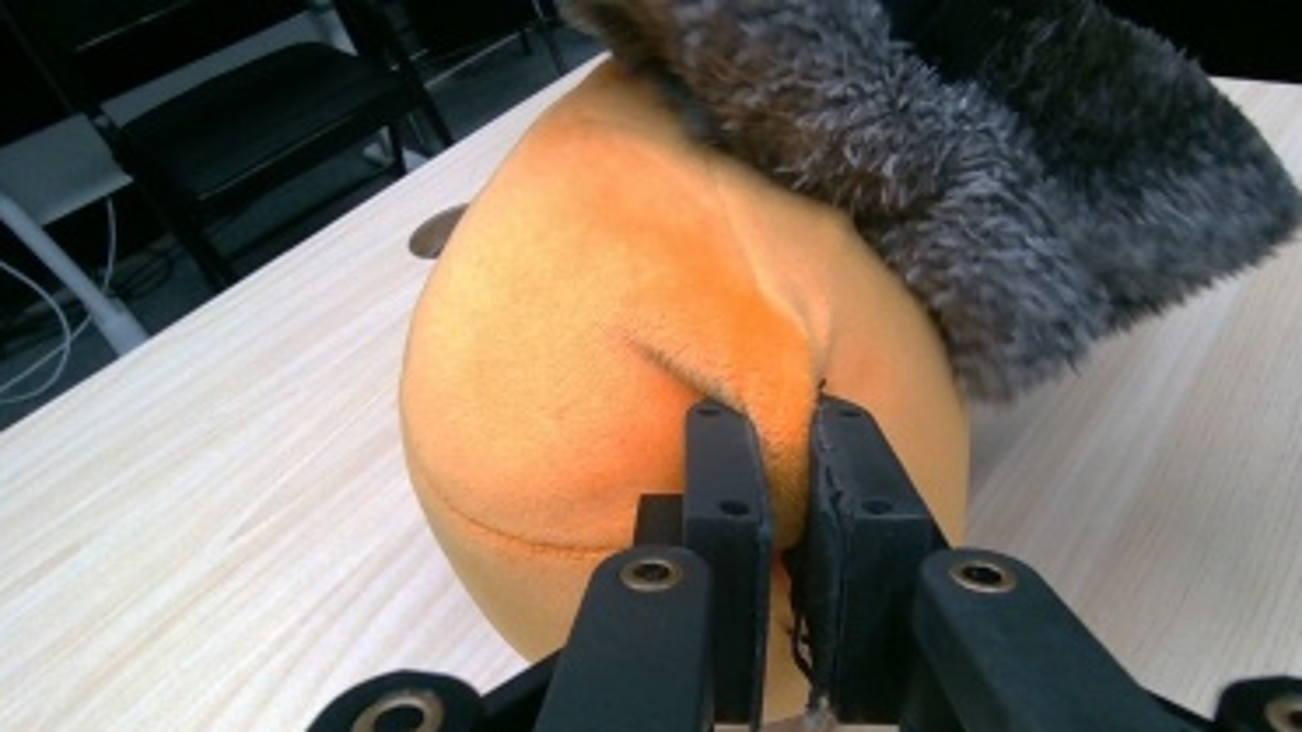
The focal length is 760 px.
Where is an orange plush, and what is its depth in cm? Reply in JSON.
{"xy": [652, 285], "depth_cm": 10.7}
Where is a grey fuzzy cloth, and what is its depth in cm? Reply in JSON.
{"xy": [1058, 183], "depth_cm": 13.9}
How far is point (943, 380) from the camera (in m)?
0.135
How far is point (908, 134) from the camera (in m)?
0.128
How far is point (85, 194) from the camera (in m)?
1.471
